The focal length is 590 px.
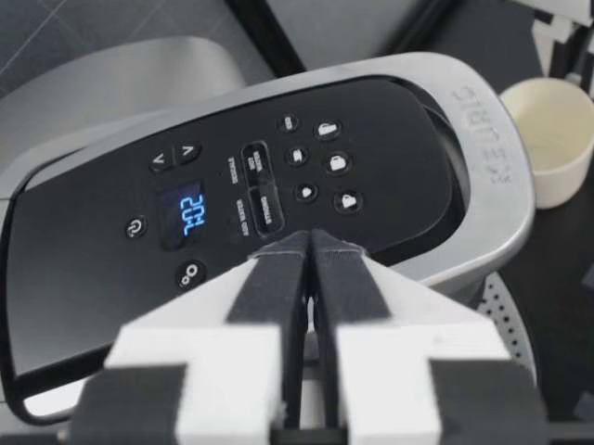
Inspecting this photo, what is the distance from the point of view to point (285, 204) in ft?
0.678

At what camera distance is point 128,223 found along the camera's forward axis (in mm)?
218

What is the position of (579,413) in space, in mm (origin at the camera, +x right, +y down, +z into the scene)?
(183, 136, 411)

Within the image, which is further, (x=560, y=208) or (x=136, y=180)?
(x=560, y=208)

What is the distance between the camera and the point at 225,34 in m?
0.413

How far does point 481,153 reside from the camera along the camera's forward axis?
0.679 ft

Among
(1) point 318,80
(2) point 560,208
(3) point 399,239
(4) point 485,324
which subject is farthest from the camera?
(2) point 560,208

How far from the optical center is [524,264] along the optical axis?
0.462 m

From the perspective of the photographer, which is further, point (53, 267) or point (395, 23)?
point (395, 23)

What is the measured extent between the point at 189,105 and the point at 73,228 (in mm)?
67

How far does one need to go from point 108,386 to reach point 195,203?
16.0 cm

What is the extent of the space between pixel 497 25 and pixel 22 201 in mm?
446

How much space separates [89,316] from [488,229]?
141mm

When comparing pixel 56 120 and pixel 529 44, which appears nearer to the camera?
pixel 56 120

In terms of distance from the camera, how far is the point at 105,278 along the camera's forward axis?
0.213 meters

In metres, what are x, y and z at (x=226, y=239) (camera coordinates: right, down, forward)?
(-0.031, 0.007, 0.205)

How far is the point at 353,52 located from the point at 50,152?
316 millimetres

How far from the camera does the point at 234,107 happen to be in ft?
0.772

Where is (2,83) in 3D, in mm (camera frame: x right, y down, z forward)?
(-171, -74, 322)

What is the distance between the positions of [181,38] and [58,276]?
13.2cm

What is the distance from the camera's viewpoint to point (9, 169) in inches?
10.13

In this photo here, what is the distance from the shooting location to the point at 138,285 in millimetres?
207

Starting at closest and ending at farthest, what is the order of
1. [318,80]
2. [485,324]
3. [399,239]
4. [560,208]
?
[485,324]
[399,239]
[318,80]
[560,208]
